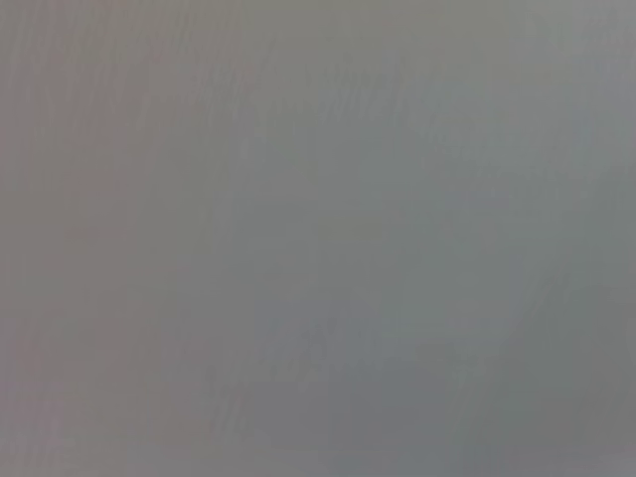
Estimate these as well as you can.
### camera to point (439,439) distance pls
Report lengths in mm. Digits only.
395

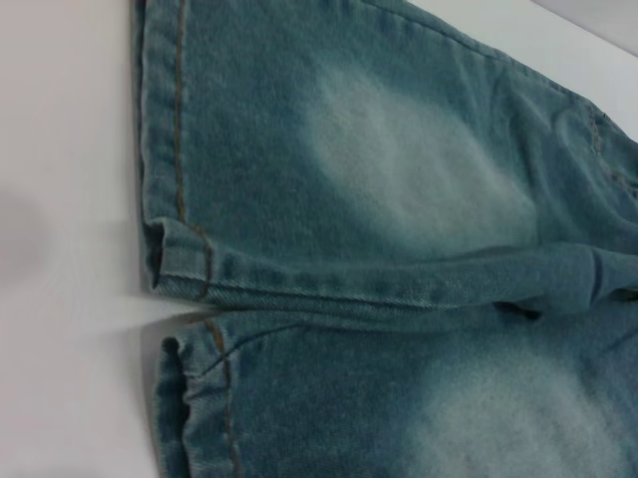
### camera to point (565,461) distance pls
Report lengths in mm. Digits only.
269

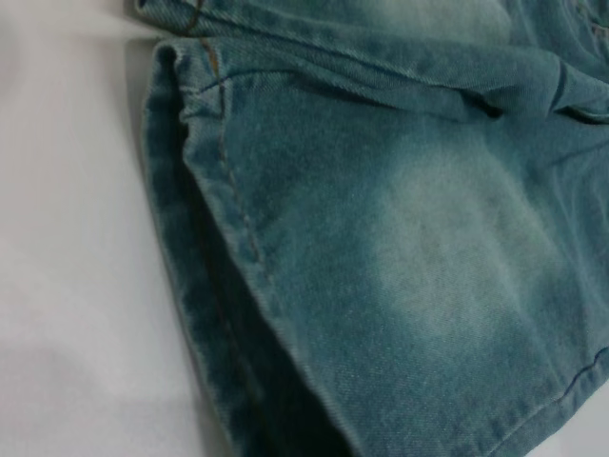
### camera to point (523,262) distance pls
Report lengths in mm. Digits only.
293

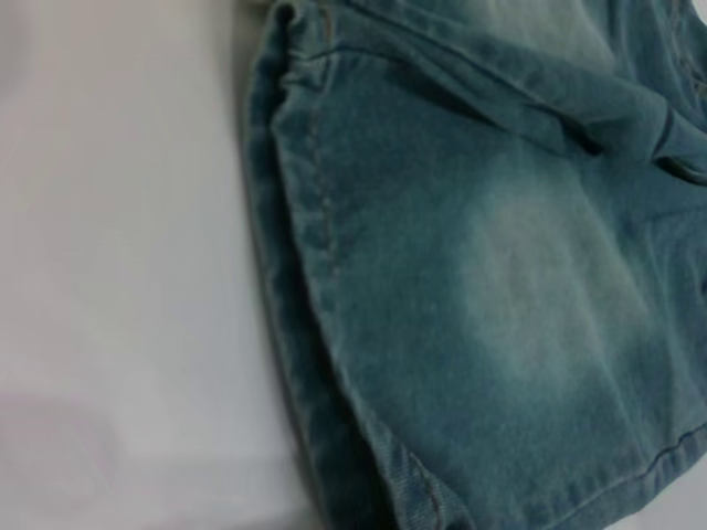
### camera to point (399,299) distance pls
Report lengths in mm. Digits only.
203

